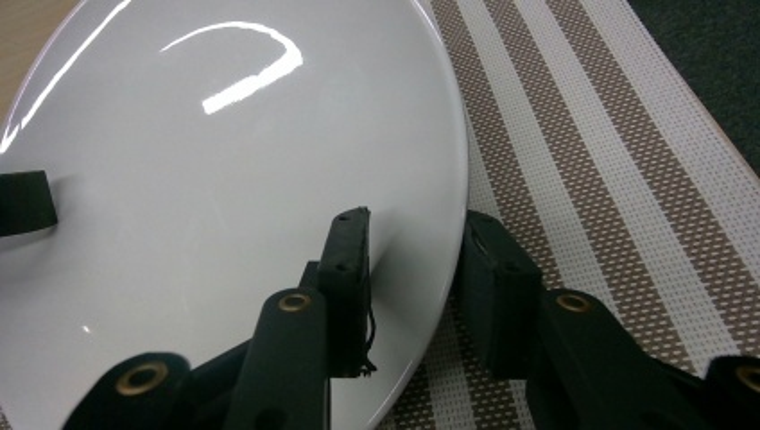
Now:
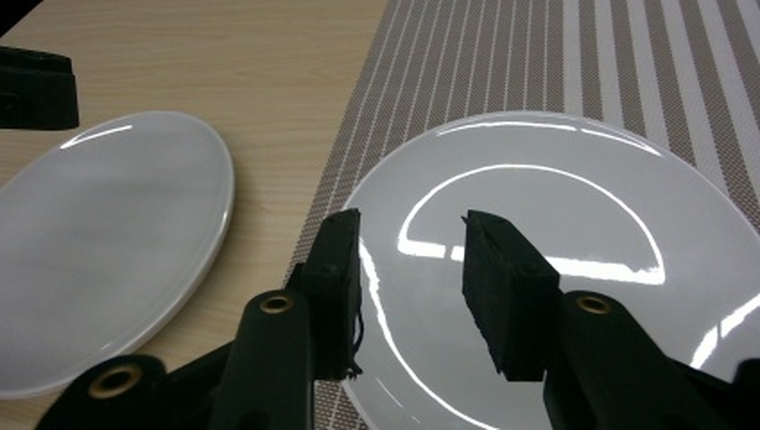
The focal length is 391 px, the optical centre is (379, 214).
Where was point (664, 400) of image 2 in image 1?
on the gripper
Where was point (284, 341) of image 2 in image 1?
on the gripper
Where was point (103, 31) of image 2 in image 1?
out of view
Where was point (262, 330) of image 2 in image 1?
on the gripper
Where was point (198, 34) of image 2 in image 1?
out of view
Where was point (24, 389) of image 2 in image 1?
out of view
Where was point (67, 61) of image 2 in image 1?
moved
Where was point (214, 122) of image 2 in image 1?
out of view
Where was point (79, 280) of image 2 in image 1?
out of view
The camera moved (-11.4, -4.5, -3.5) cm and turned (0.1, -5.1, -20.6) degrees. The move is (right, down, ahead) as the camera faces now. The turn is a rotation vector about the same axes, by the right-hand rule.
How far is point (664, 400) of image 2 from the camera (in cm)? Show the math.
Same point in image 1: it moves with the camera, so can't triangulate
Estimated depth ≈ 4.8 cm
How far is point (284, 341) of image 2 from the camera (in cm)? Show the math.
Same point in image 1: it moves with the camera, so can't triangulate
Estimated depth ≈ 5.9 cm
